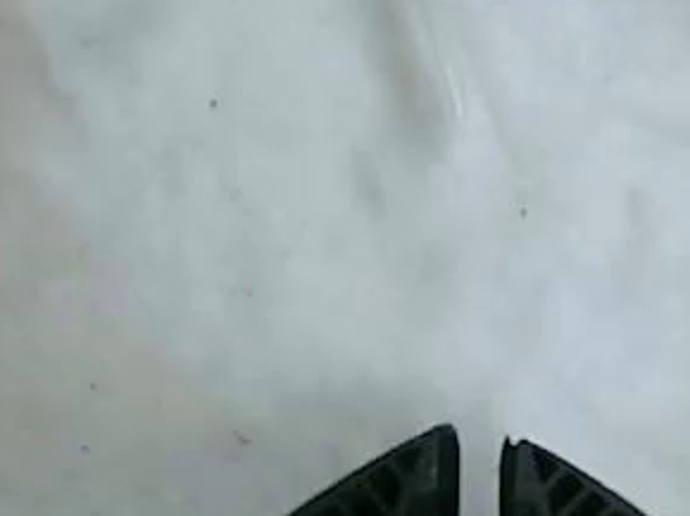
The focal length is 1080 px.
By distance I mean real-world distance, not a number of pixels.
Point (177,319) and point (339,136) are 0.043 meters apart.
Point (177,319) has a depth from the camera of 0.189 meters.
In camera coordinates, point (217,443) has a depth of 0.181 meters.
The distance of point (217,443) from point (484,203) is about 0.062 meters.
